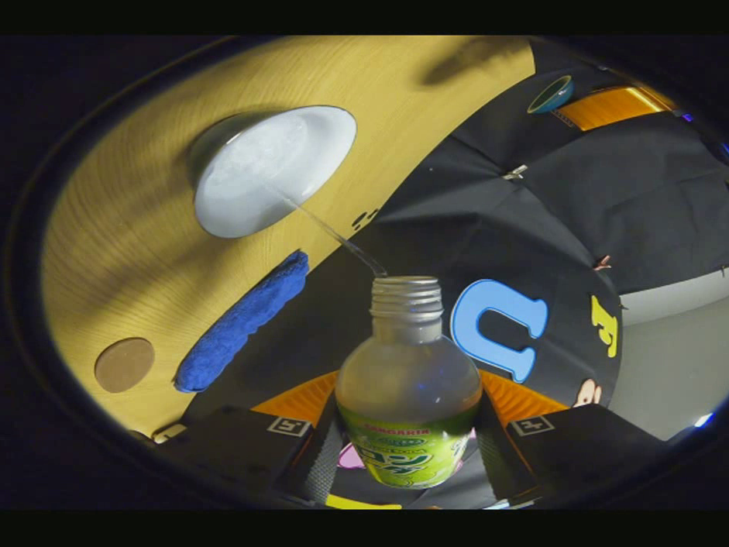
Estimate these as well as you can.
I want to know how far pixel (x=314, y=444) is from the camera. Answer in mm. 64 mm
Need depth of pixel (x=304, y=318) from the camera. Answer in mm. 527 mm
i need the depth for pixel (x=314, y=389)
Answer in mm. 108 mm
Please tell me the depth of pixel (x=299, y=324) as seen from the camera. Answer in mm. 519 mm
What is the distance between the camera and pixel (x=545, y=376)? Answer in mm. 500 mm
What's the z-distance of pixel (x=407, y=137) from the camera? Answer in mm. 402 mm
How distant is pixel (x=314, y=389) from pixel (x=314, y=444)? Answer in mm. 45 mm
